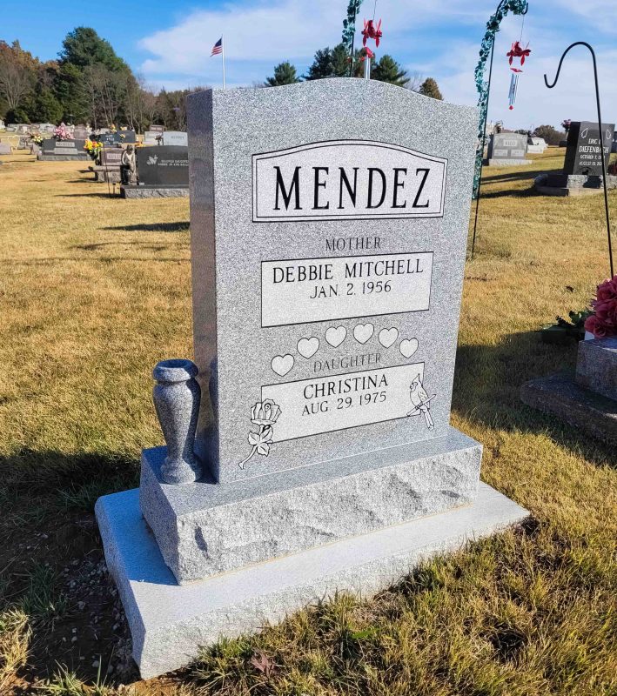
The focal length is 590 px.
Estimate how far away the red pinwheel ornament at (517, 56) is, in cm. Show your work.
Edge pixels: (525, 46), (512, 70)
Actual size ≈ 28.2 cm
Size in pixels = √((525 - 512)² + (70 - 46)²) = 27 px
Depth = focal length · actual size / size in pixels = 590 · 28.2 / 27 = 616.2 cm
